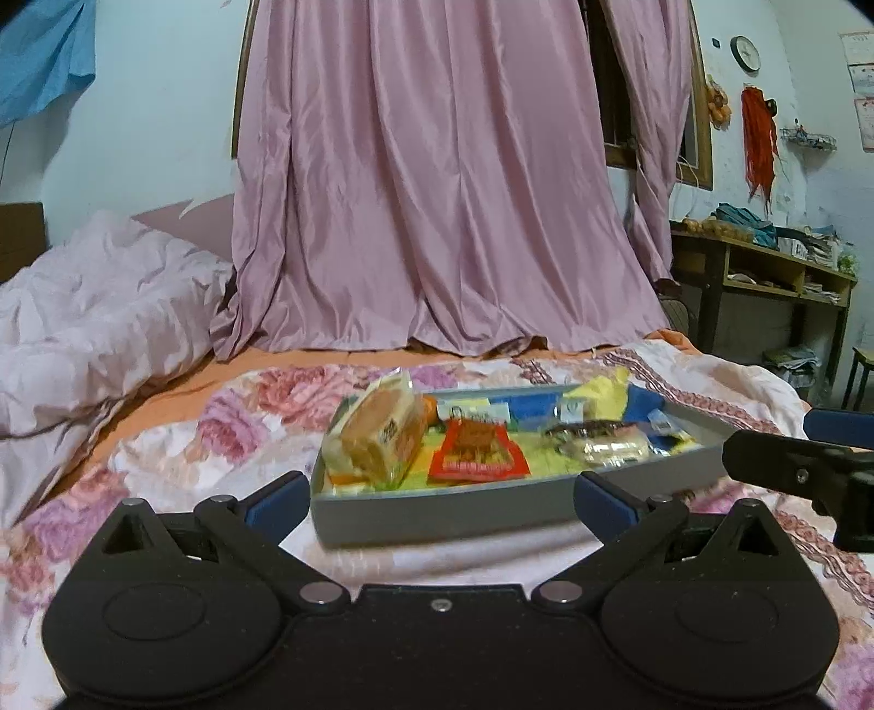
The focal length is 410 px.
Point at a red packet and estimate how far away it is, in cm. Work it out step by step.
Location: (477, 451)
Opposite edges: (436, 451), (520, 451)
Apparent span = 520 - 436 = 84 px
True span ≈ 7.6 cm
Distance = focal length × true span / apparent span = 410 × 7.6 / 84 = 37.1 cm
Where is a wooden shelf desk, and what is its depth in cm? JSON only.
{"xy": [765, 273], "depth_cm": 117.2}
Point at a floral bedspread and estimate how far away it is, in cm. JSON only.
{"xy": [219, 437], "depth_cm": 41.3}
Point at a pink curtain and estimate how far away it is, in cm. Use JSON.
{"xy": [437, 191], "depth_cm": 87.7}
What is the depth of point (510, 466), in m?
0.33
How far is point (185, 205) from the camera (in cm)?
106.8
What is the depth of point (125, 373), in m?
0.51
